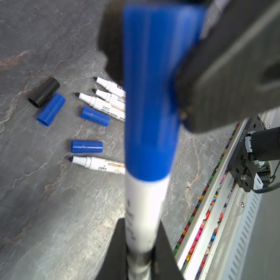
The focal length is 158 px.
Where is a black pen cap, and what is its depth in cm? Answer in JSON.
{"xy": [43, 92], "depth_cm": 16.6}
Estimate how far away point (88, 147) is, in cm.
17.8
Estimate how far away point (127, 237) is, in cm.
6.5
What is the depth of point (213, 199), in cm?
28.3
